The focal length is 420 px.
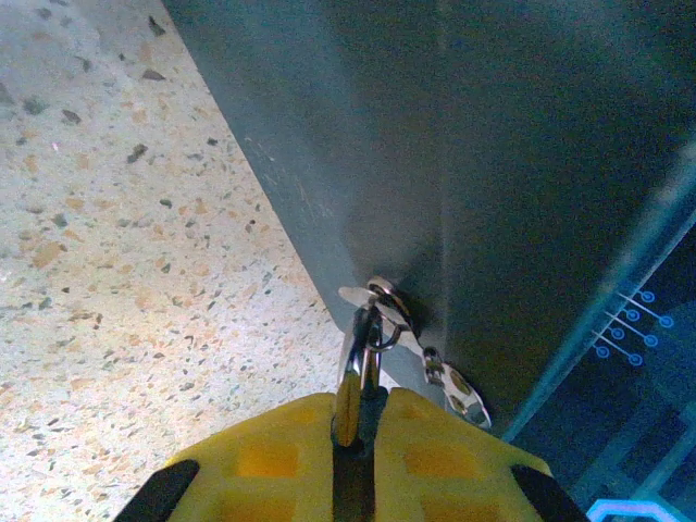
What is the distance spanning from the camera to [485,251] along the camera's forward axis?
56 millimetres

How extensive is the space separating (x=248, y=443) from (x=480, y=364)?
0.142 ft

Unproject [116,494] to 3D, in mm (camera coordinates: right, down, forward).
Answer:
(-74, 75, 134)

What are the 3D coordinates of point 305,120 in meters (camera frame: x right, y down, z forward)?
(-0.007, -0.022, 0.065)

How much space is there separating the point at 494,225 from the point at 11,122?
71 millimetres

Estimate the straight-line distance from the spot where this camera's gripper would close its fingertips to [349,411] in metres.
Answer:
0.019

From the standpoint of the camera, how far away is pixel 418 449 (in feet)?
0.220

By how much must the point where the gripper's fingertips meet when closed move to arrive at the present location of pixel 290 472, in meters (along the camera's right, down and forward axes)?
(-0.010, -0.003, -0.031)

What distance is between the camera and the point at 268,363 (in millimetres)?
153

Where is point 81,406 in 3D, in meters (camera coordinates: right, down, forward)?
(-0.066, 0.036, 0.103)

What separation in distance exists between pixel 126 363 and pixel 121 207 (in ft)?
0.148

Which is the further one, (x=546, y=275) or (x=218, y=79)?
(x=218, y=79)

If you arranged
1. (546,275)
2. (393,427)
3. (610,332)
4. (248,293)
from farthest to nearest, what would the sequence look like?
(610,332) > (248,293) > (393,427) > (546,275)

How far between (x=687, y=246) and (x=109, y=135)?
81.6 cm

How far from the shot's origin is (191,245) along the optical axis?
3.88 inches

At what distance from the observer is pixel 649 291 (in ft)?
2.141

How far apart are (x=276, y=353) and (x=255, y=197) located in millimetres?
70

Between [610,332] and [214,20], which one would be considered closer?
[214,20]

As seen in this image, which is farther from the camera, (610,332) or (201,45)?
(610,332)

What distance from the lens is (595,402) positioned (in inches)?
24.83

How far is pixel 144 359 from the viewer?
0.357 feet

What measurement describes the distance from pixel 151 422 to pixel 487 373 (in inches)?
3.98

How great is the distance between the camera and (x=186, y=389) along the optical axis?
12.9cm

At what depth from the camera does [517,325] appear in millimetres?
62

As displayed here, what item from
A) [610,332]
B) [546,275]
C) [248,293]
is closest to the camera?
[546,275]

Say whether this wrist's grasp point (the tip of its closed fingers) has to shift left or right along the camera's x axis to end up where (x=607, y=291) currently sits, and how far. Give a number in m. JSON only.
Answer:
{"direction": "right", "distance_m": 0.028}

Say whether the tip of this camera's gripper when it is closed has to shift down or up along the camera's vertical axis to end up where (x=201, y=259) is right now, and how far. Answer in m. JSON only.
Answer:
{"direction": "up", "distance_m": 0.034}
